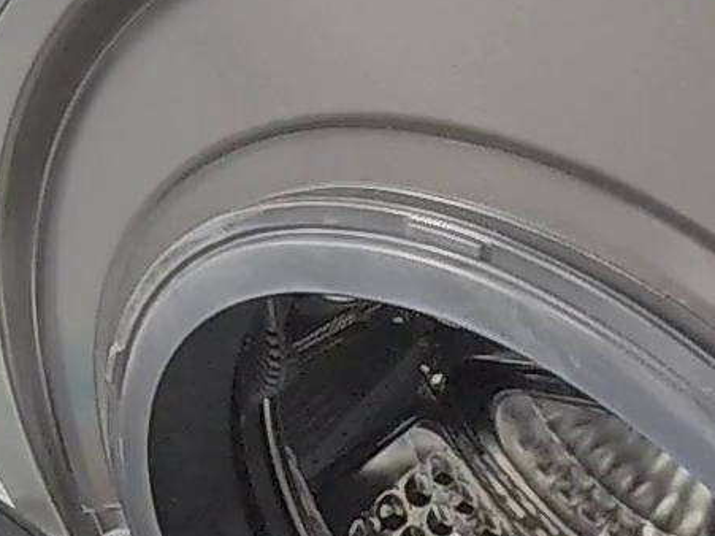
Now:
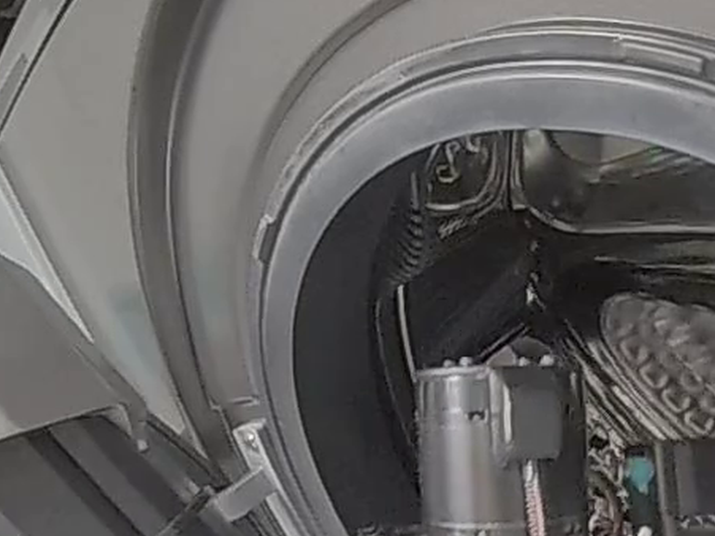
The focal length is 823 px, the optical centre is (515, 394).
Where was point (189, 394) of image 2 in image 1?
[59, 495]
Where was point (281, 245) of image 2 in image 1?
[130, 371]
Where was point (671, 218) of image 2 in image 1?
hidden
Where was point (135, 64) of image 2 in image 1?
out of view
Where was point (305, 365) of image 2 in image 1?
[162, 478]
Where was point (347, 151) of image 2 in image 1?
[181, 294]
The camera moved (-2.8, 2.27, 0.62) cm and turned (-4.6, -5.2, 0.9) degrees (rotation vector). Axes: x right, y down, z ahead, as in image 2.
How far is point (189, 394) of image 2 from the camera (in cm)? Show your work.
Same point in image 1: (59, 495)
Lens distortion: too large to triangulate
Estimated depth ≈ 38.0 cm
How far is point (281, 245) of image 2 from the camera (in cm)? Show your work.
Same point in image 1: (130, 371)
Lens distortion: too large to triangulate
Estimated depth ≈ 27.0 cm
